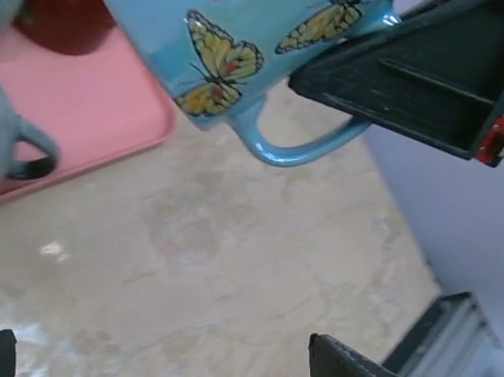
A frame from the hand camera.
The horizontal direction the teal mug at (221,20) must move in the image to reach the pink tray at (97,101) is left.
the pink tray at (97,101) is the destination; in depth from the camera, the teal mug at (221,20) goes farther
